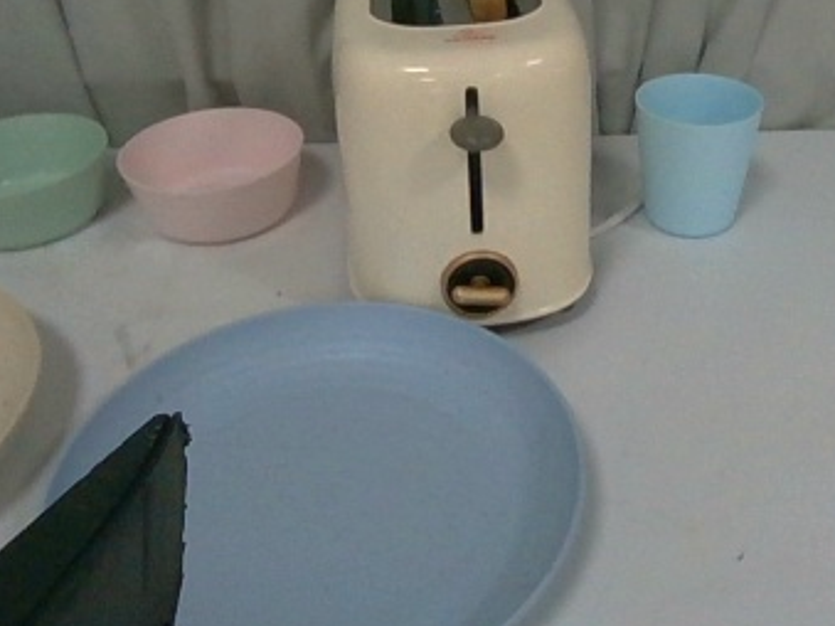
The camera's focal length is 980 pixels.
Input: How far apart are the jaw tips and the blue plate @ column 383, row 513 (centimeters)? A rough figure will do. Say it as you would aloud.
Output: Thirty-four centimetres.
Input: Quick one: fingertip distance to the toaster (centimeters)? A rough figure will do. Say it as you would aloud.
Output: Thirty-six centimetres.
